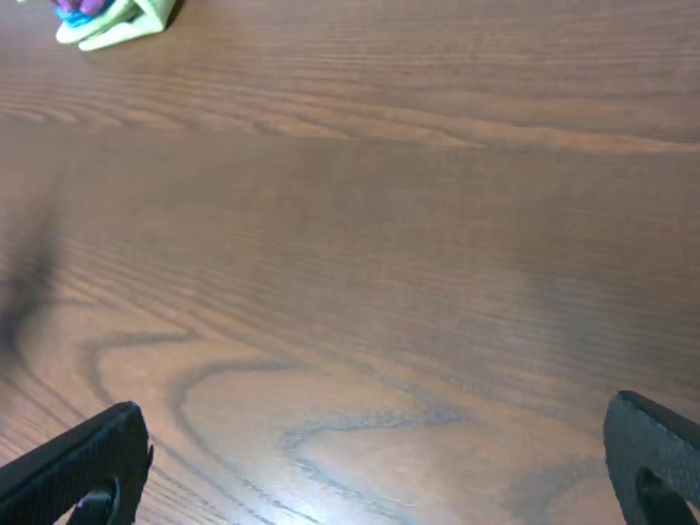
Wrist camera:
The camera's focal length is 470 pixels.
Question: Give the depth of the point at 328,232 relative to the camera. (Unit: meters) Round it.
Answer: Approximately 0.35 meters.

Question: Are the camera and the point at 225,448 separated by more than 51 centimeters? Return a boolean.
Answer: False

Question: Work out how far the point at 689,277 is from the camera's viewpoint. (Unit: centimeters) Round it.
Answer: The depth is 25 centimeters.

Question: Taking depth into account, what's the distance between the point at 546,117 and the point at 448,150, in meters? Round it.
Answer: That's roughly 0.07 meters.

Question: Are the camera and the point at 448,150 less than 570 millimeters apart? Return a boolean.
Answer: True

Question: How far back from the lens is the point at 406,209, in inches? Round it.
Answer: About 13 inches.

